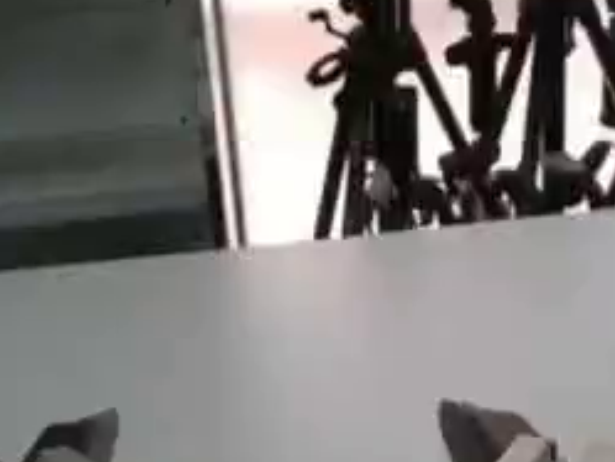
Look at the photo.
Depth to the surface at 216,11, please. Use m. 1.345 metres
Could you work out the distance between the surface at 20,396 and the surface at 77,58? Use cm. 103.9 centimetres
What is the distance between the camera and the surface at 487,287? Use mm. 479 millimetres
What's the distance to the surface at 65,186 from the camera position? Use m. 1.071 metres
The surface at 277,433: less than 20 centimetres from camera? no
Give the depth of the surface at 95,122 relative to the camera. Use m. 1.372 metres
